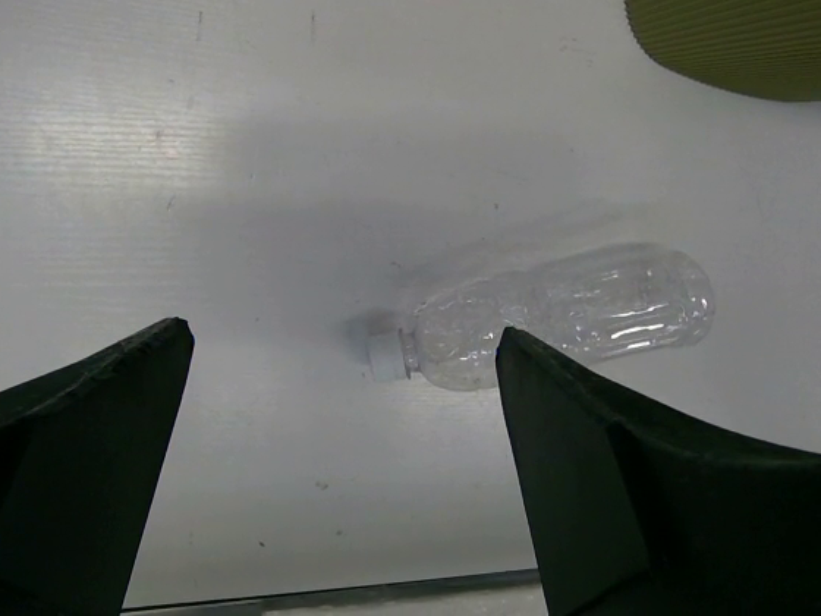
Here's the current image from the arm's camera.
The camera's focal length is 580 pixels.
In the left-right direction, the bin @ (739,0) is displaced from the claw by 0.194 m to the right.
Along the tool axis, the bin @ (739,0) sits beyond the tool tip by 0.209 m.
